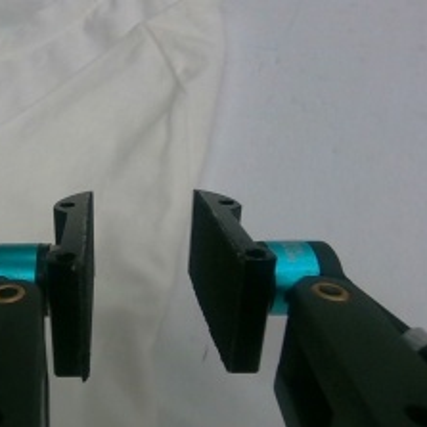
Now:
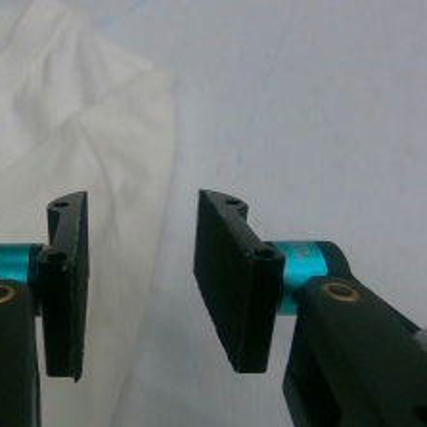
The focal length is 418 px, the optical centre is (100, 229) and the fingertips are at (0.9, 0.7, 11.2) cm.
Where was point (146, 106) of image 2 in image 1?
[199, 16]
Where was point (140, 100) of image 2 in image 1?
[194, 13]
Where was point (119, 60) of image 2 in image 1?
out of view
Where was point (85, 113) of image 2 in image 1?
[150, 20]
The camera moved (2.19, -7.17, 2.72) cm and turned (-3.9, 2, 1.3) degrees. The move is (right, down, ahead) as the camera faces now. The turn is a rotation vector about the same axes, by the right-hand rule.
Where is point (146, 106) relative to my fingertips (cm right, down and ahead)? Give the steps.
In image 1: (199, 16)
Lens distortion: small
With the camera's turn undone = (199, 16) rotated by (3.9, -2, -1.3) degrees = (182, -22)
Shift in y = -22 − 106 = -128 px
Pixels from centre = -22 − 229 = -251 px
Depth = (focal length × move down − pixels from centre × move ahead) / shift = (418 × (-7.17) − (-251) × 2.72) / (-128) = (-2997.06 − (-682.72)) / (-128) = -2314.34 / (-128) = 18.1 cm
Right of the camera = (x − centre x) × depth / focal length = (146 − 100) × 18.1 / 418 = 2.0 cm
Down from the camera = (y − centre y) × depth / focal length = (106 − 229) × 18.1 / 418 = -5.3 cm
From the fingertips = (right, down, depth) − fingertips = (2.0, -5.3, 18.1) − (0.9, 0.7, 11.2) = (1.1, -6.0, 6.9) cm
Between the fingers? no
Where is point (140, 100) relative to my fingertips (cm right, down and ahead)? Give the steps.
In image 1: (194, 13)
Lens distortion: small
With the camera's turn undone = (194, 13) rotated by (3.9, -2, -1.3) degrees = (177, -25)
Shift in y = -25 − 100 = -125 px
Pixels from centre = -25 − 229 = -254 px
Depth = (focal length × move down − pixels from centre × move ahead) / shift = (418 × (-7.17) − (-254) × 2.72) / (-125) = (-2997.06 − (-690.88)) / (-125) = -2306.18 / (-125) = 18.4 cm
Right of the camera = (x − centre x) × depth / focal length = (140 − 100) × 18.4 / 418 = 1.8 cm
Down from the camera = (y − centre y) × depth / focal length = (100 − 229) × 18.4 / 418 = -5.7 cm
From the fingertips = (right, down, depth) − fingertips = (1.8, -5.7, 18.4) − (0.9, 0.7, 11.2) = (0.9, -6.4, 7.2) cm
Between the fingers? no
